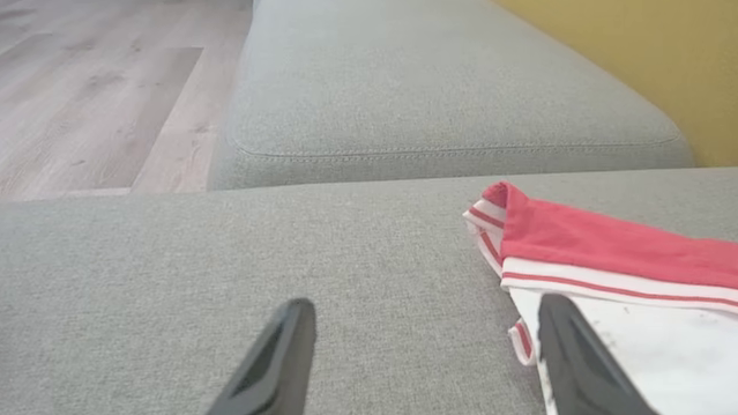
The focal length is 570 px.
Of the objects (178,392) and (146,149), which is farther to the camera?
(146,149)

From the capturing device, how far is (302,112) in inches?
25.37

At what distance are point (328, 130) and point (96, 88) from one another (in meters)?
1.577

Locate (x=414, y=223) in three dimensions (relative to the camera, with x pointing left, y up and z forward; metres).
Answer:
(-0.030, -0.011, 0.371)

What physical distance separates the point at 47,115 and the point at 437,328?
174.3 cm

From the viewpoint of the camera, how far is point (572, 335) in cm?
8.9

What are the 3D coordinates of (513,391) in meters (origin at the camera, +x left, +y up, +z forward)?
(-0.062, -0.079, 0.233)

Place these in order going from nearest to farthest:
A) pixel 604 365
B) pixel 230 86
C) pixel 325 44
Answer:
pixel 604 365 < pixel 325 44 < pixel 230 86

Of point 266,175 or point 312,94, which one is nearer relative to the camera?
point 266,175

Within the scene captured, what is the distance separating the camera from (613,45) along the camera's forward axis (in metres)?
0.911

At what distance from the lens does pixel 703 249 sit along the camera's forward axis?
0.853ft

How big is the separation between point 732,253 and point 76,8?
3.460 m

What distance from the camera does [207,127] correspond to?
1.610 meters

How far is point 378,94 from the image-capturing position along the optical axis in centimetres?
67.1

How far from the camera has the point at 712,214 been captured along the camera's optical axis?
37.1 centimetres

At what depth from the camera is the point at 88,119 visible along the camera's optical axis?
5.445 ft

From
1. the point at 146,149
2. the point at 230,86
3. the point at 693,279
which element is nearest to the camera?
the point at 693,279

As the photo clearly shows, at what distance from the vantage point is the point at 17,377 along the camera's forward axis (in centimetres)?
25.7

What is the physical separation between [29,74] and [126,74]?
0.326 metres

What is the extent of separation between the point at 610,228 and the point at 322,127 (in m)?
0.394

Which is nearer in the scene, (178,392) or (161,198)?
(178,392)

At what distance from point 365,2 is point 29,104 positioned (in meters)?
1.185

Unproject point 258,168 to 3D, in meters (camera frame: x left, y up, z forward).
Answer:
(0.112, 0.039, 0.599)
